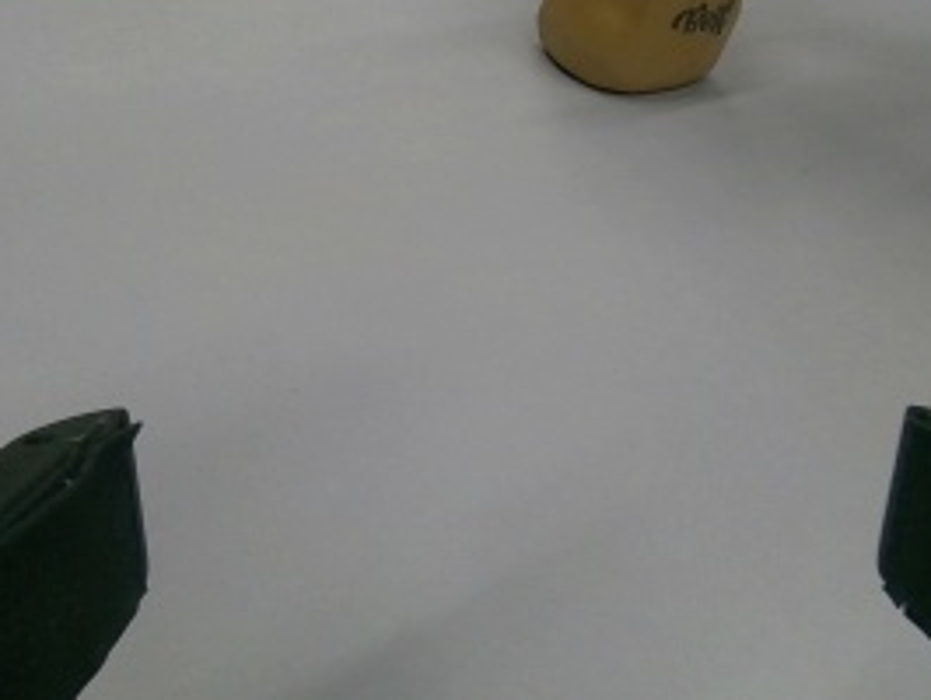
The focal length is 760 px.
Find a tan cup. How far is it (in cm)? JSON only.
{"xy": [635, 22], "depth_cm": 30.1}
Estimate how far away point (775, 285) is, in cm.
24.4
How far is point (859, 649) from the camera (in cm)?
15.8
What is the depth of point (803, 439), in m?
0.198
